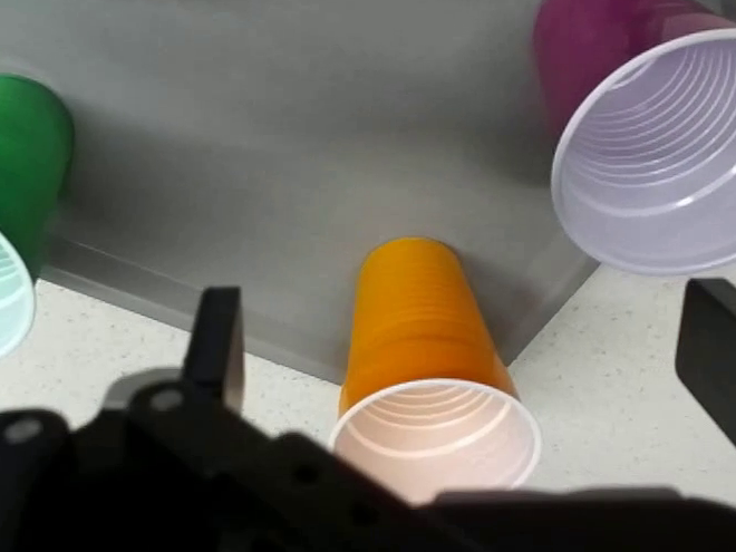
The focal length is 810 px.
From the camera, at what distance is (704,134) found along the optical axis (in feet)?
1.093

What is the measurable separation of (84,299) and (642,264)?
0.309 m

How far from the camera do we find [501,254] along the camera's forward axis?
1.467 feet

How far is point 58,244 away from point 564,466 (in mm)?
360

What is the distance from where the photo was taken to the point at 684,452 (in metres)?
0.561

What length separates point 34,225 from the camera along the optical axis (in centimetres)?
31.1

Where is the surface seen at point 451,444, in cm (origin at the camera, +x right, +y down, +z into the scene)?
(4.0, 8.2, 41.0)

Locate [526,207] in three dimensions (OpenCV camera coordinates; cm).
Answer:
(8.2, -3.6, 42.7)

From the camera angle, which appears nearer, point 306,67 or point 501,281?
point 306,67

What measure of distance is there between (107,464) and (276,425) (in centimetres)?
43.4

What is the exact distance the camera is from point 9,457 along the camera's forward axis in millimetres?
98

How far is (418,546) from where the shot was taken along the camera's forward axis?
80 mm

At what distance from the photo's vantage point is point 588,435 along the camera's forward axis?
54.9 centimetres

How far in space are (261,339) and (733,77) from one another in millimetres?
272

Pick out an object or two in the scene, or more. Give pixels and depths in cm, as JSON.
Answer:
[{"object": "orange cup", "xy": [427, 356], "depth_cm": 34.5}]

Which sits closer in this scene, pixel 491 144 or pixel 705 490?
pixel 491 144

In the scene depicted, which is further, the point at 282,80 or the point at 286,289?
the point at 286,289

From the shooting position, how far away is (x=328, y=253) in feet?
1.451
